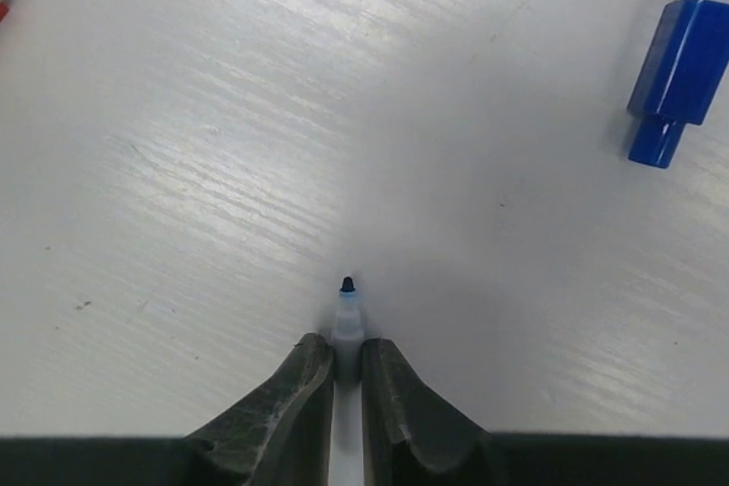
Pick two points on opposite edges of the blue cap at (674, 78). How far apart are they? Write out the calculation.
True span ≈ 1.5 cm
Edge pixels: (643, 65), (713, 94)
Span in the image = sqrt((713 - 643)^2 + (94 - 65)^2) = 76 px
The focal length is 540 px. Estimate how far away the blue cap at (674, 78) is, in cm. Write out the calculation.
Distance from the camera = focal length * true span / span in the image = 540 * 1.5 / 76 = 10.7 cm
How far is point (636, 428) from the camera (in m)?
0.150
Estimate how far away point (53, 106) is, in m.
0.136
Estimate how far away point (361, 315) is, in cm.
14.7
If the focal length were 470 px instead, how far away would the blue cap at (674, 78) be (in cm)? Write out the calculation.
Distance from the camera = focal length * true span / span in the image = 470 * 1.5 / 76 = 9.3 cm
